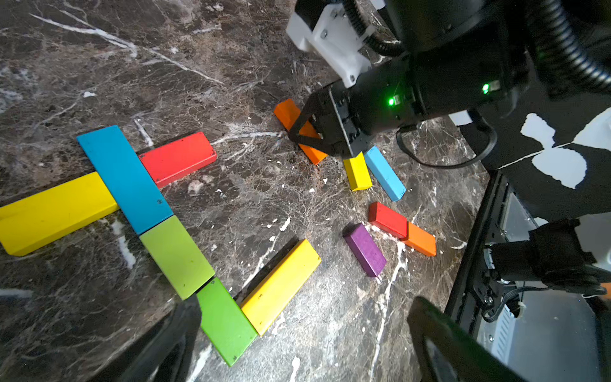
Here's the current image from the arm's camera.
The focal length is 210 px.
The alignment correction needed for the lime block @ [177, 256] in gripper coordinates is 101 millimetres left and 41 millimetres down.
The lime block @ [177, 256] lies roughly 130 millimetres from the fingertips.
